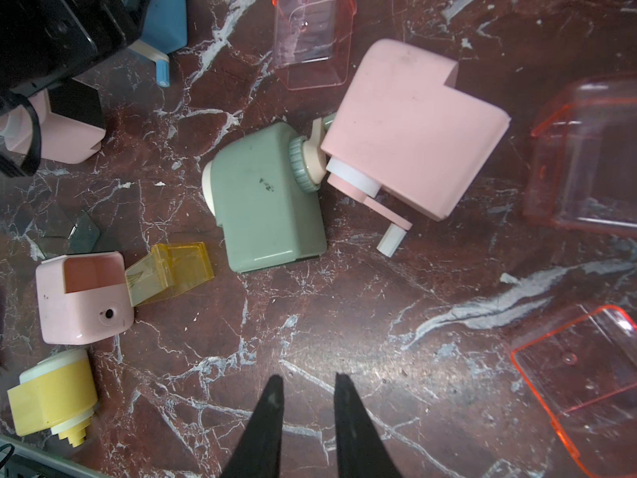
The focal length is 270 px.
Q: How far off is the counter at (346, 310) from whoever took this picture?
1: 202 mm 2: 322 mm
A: 1
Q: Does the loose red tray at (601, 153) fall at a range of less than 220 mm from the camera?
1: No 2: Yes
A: 2
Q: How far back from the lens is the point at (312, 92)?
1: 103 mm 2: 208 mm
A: 2
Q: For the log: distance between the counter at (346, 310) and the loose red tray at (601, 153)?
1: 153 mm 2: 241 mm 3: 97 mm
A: 1
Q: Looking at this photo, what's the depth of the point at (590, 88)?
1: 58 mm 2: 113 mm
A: 2
